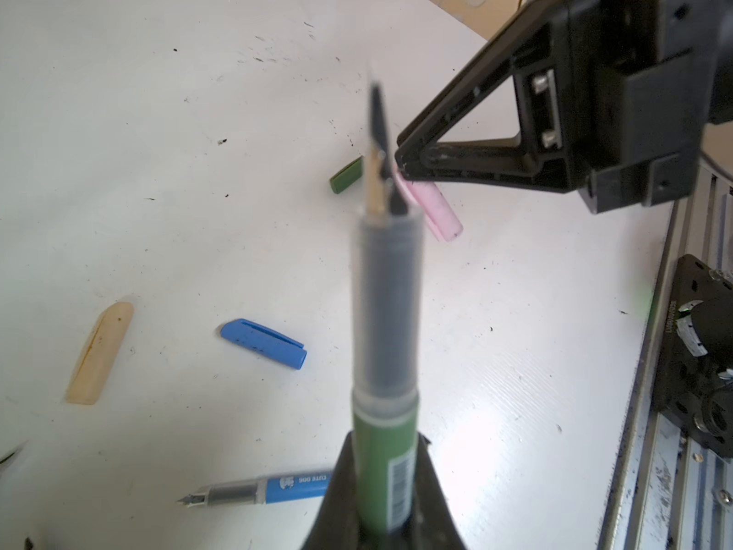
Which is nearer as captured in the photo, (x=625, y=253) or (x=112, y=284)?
(x=112, y=284)

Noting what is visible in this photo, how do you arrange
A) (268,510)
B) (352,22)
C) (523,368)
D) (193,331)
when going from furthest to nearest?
(352,22) → (523,368) → (193,331) → (268,510)

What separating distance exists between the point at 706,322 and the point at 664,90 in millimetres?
307

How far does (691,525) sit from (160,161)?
499 millimetres

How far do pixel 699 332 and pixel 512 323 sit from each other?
0.182 meters

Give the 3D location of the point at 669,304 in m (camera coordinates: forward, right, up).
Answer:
(0.304, 0.322, -0.029)

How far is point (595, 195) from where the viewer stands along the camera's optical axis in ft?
0.348

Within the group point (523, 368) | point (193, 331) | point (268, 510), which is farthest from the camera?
point (523, 368)

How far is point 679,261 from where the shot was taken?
330 millimetres

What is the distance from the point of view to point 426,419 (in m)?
0.219

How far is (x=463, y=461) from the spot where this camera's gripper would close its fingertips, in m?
0.152

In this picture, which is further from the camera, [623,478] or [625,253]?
[625,253]

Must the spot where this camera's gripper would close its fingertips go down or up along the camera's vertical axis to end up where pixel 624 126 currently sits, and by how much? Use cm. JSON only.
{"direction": "up", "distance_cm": 9.3}

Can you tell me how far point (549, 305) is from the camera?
27.9 centimetres

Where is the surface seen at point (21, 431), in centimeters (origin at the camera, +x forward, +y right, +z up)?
(18.3, -19.0, -8.1)

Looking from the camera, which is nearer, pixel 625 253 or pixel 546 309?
pixel 546 309

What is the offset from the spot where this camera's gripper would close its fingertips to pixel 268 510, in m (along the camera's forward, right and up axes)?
(0.090, -0.062, -0.078)

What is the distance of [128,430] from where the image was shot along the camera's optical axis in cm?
19.0

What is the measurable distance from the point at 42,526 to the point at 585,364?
0.373m

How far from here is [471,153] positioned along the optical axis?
0.142 metres

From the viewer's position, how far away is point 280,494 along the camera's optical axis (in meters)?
0.180

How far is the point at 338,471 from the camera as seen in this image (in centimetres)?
7.5

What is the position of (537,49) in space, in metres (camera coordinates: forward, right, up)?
(0.100, 0.058, 0.071)

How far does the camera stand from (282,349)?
0.214 metres

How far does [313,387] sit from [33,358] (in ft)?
0.546

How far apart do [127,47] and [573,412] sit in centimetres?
52.3

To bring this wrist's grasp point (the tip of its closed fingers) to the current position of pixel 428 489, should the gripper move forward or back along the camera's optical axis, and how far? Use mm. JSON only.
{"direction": "back", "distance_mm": 26}
